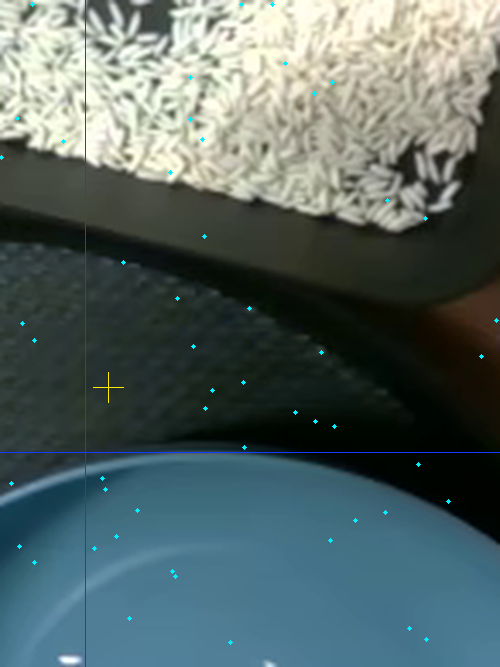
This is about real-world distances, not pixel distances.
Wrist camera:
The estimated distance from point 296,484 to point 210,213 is 6.8 centimeters.
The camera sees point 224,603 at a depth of 29.4 centimeters.
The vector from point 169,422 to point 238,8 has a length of 10.5 centimeters.
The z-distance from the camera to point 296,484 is 27.1 centimeters.
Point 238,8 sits 25.8 centimeters from the camera.
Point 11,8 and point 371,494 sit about 14.3 centimeters from each other.
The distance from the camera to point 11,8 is 25.8 centimeters.
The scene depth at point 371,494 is 26.6 centimeters.
